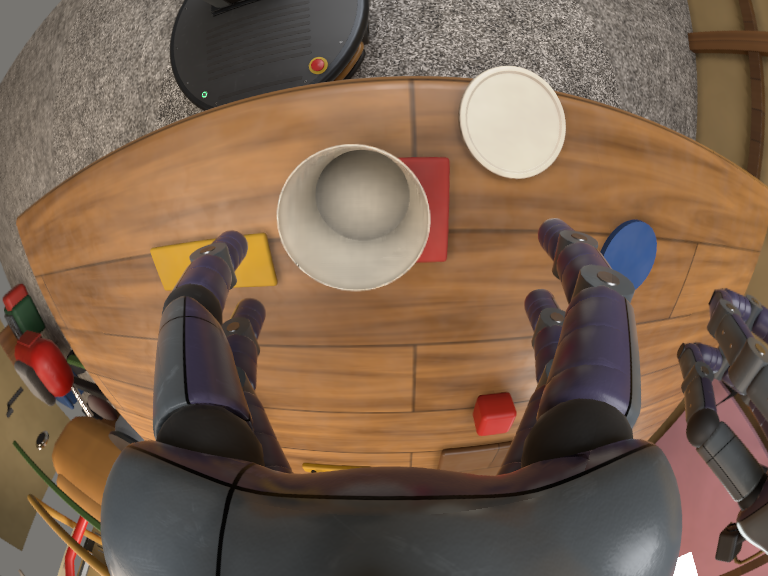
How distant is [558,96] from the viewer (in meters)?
0.193

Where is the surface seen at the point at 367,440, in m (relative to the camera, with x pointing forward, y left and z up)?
(0.459, 0.029, -0.266)

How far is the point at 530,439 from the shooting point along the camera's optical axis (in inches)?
1.72

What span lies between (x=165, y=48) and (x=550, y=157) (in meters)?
1.371

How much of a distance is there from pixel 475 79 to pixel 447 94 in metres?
0.028

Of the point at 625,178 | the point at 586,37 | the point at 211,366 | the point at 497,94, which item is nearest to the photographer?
the point at 211,366

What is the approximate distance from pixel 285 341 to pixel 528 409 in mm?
305

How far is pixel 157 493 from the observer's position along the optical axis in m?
0.022

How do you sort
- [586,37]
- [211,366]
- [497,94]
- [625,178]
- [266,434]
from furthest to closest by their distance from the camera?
[586,37] > [625,178] > [497,94] > [266,434] > [211,366]

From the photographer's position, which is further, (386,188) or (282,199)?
(386,188)

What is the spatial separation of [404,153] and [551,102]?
0.146 metres

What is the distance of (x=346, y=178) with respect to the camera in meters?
0.233

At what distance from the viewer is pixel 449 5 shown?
2.015 ft

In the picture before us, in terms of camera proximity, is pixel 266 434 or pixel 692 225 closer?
pixel 266 434

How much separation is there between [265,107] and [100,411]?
12.048 feet

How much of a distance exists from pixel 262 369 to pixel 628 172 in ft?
1.705

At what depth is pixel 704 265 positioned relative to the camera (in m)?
0.266

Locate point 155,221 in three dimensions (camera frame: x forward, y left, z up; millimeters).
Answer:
(259, 266, 77)

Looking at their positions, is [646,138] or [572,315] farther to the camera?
[646,138]

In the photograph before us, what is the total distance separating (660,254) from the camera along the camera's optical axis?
264mm

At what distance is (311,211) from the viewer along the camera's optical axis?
23.3 cm

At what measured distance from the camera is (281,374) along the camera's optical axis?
1.228 ft

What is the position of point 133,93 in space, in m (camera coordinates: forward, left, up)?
(0.702, 1.066, 0.828)
